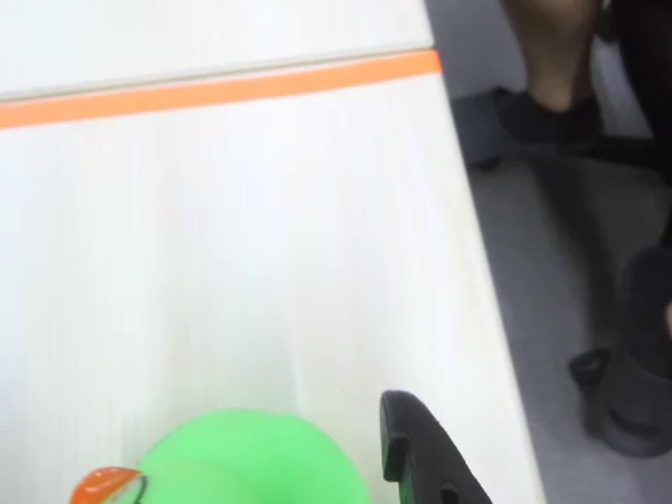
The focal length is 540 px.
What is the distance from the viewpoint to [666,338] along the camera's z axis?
61.0 cm

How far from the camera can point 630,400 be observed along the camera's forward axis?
2.141 ft

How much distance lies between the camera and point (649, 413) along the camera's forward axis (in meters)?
0.645

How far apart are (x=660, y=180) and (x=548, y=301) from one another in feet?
0.957

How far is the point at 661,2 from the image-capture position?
1.611ft

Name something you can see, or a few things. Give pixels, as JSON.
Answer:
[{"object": "green duck", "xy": [244, 503]}]

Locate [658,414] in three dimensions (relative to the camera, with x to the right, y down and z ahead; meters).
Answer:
(0.354, 0.180, 0.642)

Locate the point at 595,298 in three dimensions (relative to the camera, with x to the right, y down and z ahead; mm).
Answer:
(359, 65, 801)

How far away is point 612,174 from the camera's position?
0.889 metres

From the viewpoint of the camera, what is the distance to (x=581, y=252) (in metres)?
0.827

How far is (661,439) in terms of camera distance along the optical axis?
0.664 meters

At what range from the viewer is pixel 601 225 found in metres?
0.845
